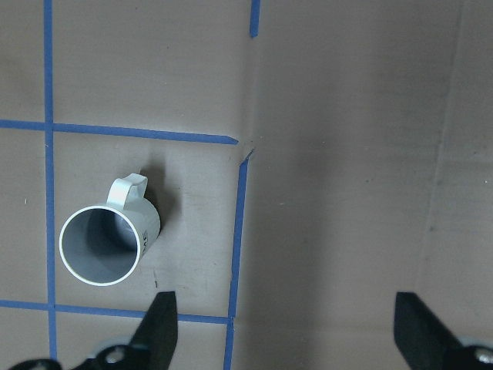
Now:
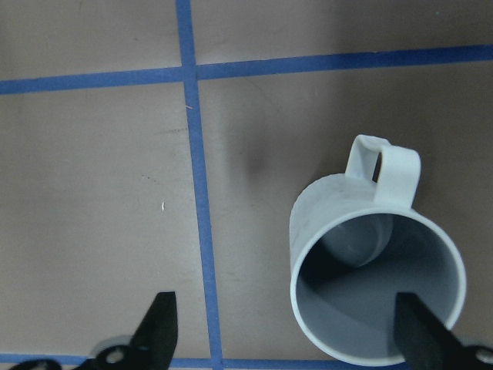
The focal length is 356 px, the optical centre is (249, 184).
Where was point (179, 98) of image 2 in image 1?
[41, 139]
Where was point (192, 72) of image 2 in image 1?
[50, 126]
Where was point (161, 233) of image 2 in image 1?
[23, 217]
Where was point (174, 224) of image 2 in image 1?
[31, 213]
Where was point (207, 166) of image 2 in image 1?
[54, 180]
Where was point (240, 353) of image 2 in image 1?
[67, 301]
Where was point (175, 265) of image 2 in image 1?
[30, 238]
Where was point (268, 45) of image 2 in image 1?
[93, 118]
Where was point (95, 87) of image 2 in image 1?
out of view
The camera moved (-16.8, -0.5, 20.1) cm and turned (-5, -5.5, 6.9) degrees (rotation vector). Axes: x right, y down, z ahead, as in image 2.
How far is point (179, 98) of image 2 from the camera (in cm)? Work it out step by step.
In image 1: (41, 139)
Lens distortion: small
Without the rotation = (41, 139) rotated by (5, 5.5, -6.9) degrees = (77, 133)
Shift in x = 77 − 179 = -102 px
Pixels from centre = 77 − 249 = -172 px
Depth = (focal length × move right − pixels from centre × move ahead) ÷ shift = (356 × (-16.8) − (-172) × 20.1) ÷ (-102) = (-5980.8 − (-3457.2)) ÷ (-102) = -2523.6 ÷ (-102) = 24.7 cm
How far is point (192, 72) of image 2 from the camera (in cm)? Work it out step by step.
In image 1: (50, 126)
Lens distortion: small
Without the rotation = (50, 126) rotated by (5, 5.5, -6.9) degrees = (83, 119)
Shift in x = 83 − 192 = -109 px
Pixels from centre = 83 − 249 = -166 px
Depth = (focal length × move right − pixels from centre × move ahead) ÷ shift = (356 × (-16.8) − (-166) × 20.1) ÷ (-109) = (-5980.8 − (-3336.6)) ÷ (-109) = -2644.2 ÷ (-109) = 24.3 cm
